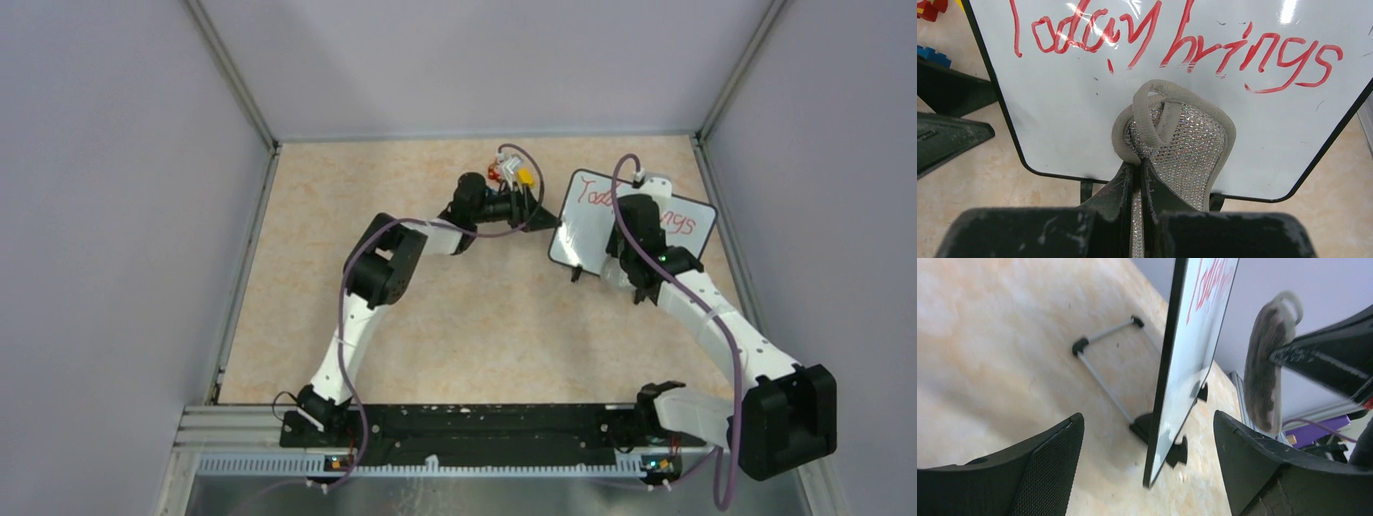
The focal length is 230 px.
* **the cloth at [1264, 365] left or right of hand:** Right.
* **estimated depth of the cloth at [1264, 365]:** 9.1 in.
